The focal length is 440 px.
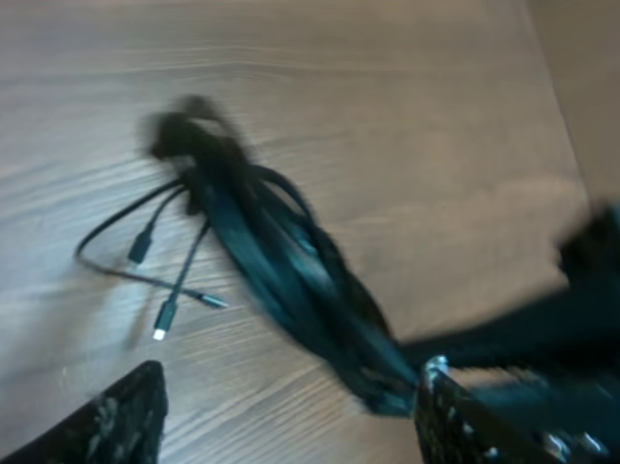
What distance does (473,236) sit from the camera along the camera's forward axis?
2.245 ft

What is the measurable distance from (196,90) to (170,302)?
0.25 m

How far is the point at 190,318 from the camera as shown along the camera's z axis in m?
0.46

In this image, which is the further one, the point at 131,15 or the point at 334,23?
the point at 334,23

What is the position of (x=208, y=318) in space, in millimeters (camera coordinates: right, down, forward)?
(-112, 95, 473)

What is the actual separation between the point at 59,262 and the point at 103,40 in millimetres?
250

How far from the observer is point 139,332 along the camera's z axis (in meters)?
0.44

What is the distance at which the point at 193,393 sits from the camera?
0.45 meters

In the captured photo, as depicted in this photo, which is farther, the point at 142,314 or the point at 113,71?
the point at 113,71

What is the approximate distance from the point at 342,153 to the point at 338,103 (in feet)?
0.24

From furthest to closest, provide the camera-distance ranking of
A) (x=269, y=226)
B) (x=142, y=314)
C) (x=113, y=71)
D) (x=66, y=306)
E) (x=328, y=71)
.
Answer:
(x=328, y=71) → (x=113, y=71) → (x=142, y=314) → (x=66, y=306) → (x=269, y=226)

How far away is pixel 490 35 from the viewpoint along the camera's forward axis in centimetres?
80.0

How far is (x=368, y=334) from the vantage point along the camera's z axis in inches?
4.62

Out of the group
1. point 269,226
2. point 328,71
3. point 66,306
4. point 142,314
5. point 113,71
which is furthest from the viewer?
point 328,71

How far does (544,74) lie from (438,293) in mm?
532

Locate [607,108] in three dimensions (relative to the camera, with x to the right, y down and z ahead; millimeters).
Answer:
(536, -222, 795)

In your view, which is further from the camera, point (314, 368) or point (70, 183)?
point (314, 368)

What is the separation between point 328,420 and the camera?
0.52 m

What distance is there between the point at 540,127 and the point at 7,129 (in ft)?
2.74

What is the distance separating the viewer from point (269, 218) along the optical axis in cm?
10.6

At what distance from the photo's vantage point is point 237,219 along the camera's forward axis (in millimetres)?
107

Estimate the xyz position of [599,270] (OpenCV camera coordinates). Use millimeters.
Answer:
(85, 11, 129)

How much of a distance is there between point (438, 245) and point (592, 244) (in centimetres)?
51.0
